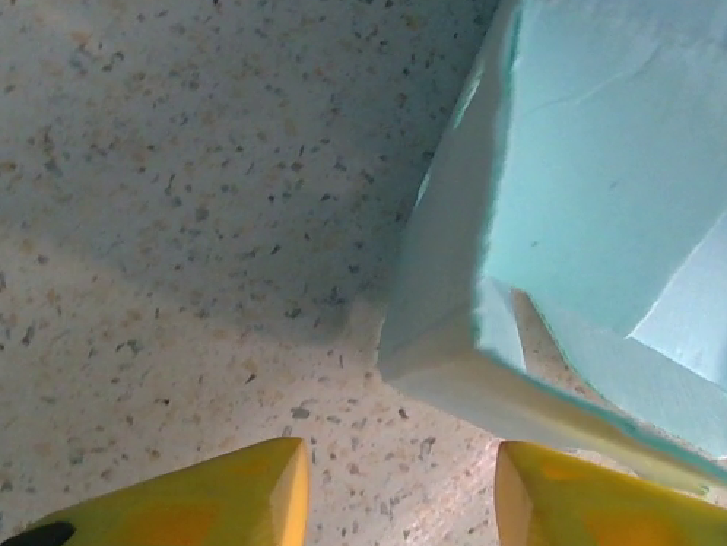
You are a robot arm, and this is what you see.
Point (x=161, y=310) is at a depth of 5.7 in.
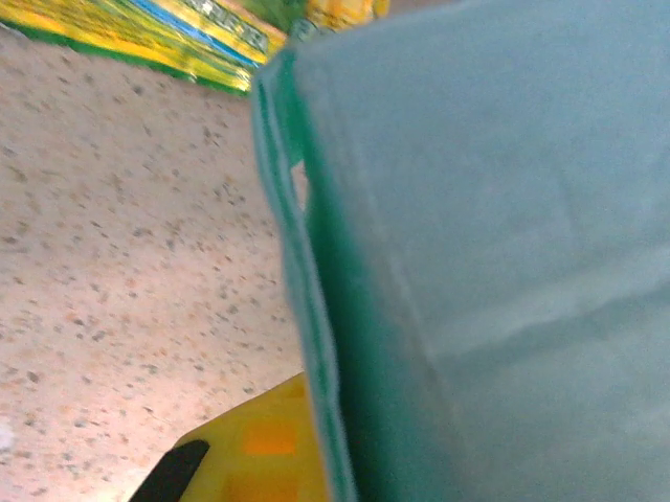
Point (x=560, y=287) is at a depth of 5.6 in.
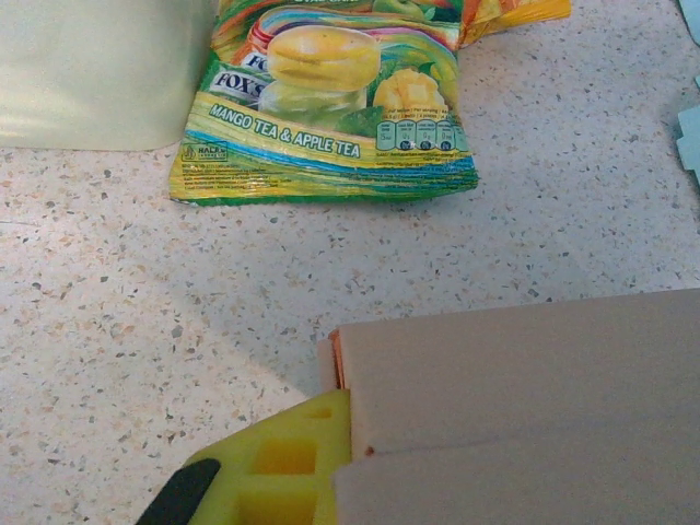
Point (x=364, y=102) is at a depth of 7.2 in.
